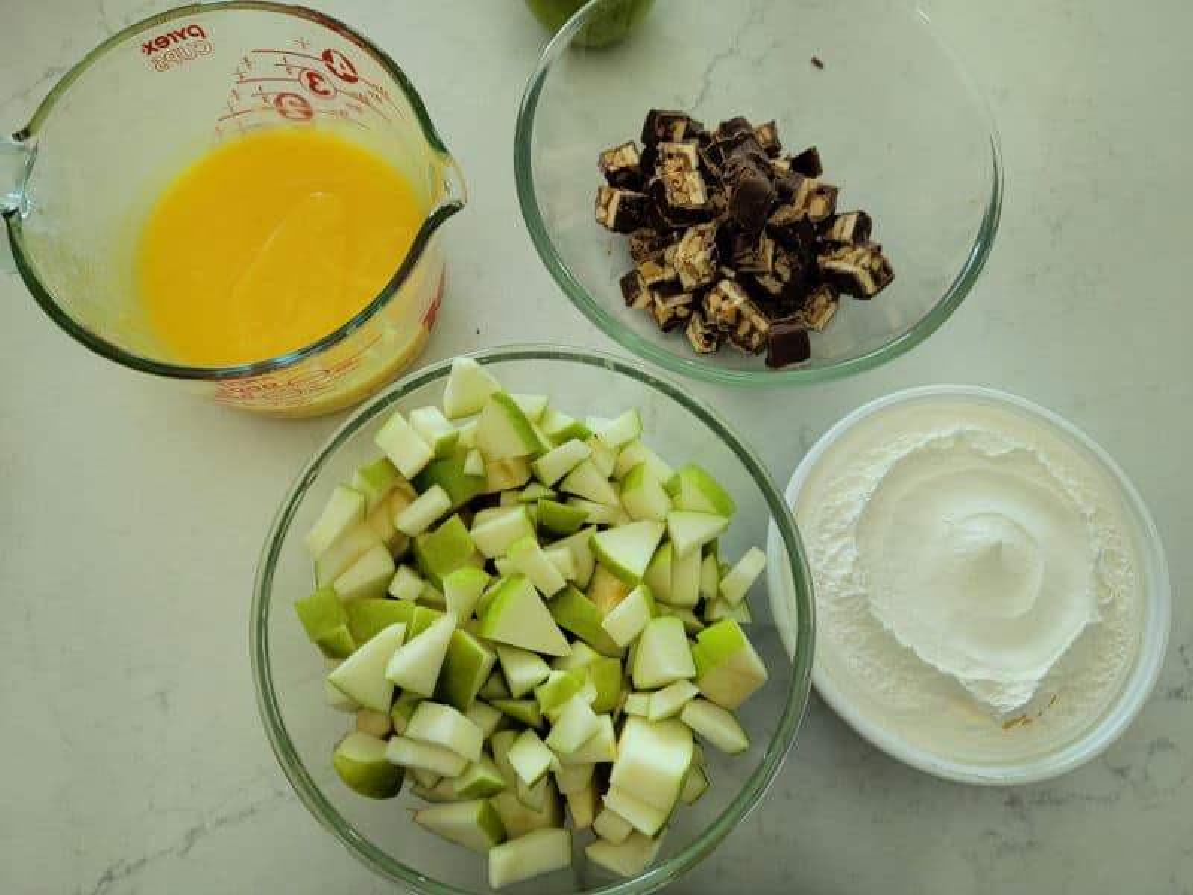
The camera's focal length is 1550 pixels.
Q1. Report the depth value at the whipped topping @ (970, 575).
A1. 52.5 centimetres

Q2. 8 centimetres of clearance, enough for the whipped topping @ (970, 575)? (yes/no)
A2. no

